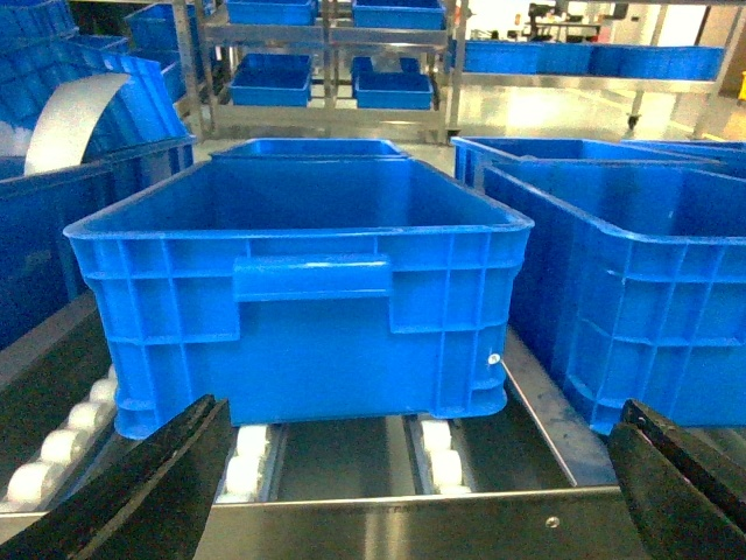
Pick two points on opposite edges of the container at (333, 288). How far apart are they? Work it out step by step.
Real size ≈ 28.8 cm
Endpoints: (98, 303), (513, 277)
Size in pixels = √((513 − 98)² + (303 − 277)²) = 416 px
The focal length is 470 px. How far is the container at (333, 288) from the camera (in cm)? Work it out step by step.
Distance from the camera = focal length × real size ÷ size in pixels = 470 × 28.8 ÷ 416 = 32.5 cm
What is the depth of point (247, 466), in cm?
33.5
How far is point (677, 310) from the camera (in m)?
0.33
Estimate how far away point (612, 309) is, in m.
0.34
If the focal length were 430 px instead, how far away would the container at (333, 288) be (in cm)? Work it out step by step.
Distance from the camera = focal length × real size ÷ size in pixels = 430 × 28.8 ÷ 416 = 29.8 cm
